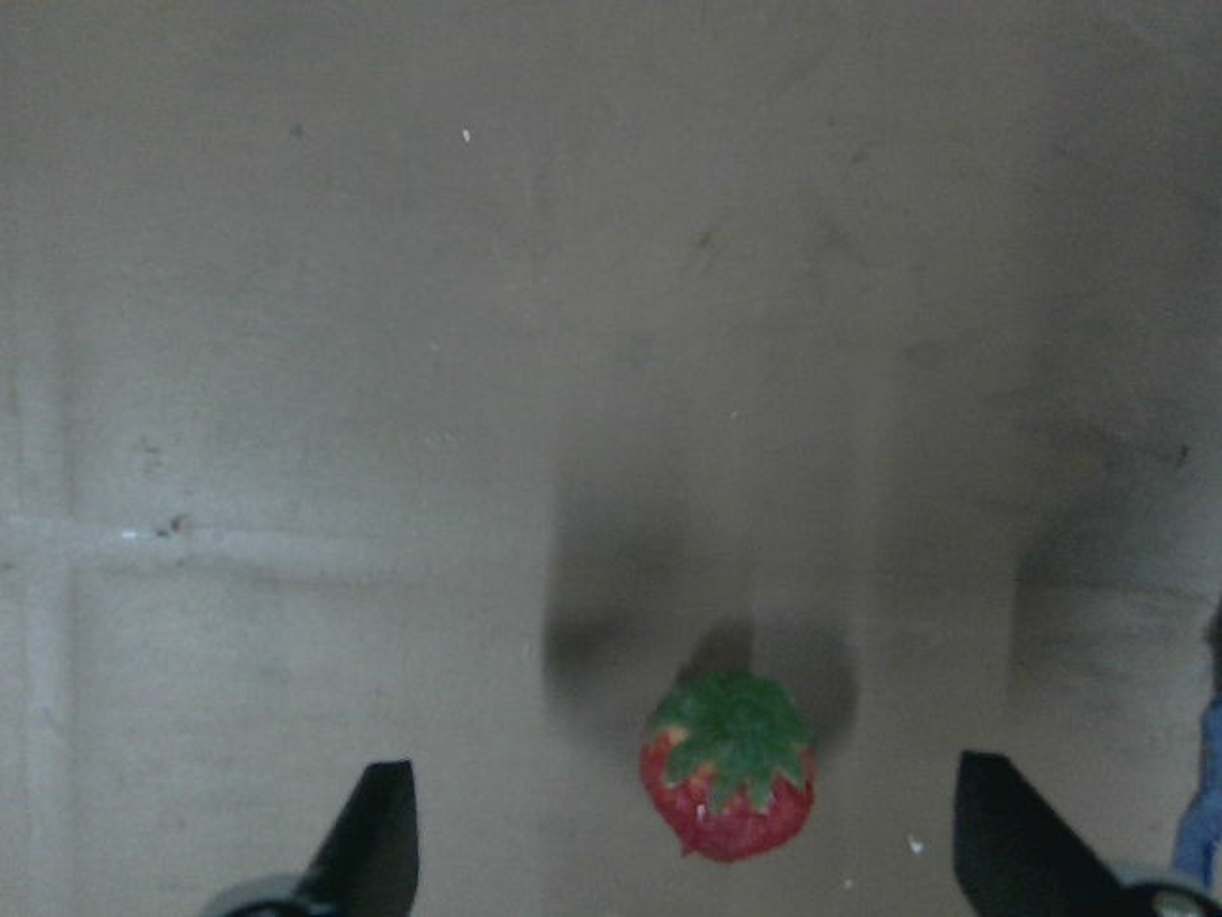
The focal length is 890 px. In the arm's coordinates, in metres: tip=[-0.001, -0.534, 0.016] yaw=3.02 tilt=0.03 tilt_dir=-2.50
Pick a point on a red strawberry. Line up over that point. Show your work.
Red strawberry: at (728, 765)
Going straight down, the gripper lands at: (681, 780)
Offset right in the picture ≈ 0.007 m
Offset up in the picture ≈ 0.008 m
Picture right, in the arm's axes = (cos(yaw), sin(yaw)) = (cos(3.02), sin(3.02)) = (-0.993, 0.121)
Picture up, in the arm's axes = (-sin(yaw), cos(yaw)) = (-0.121, -0.993)
Move = offset right × picture right + offset up × picture up = 0.007 × (-0.993, 0.121) + 0.008 × (-0.121, -0.993) = (-0.008, -0.007) m
Goal = tip + move = (-0.001, -0.534) + (-0.008, -0.007) = (-0.009, -0.541) m
Distance to move = √((-0.008)² + (-0.007)²) = 0.011 m
Lined up before the move (within 0.02 m)? 0.011 < 0.02, so yes
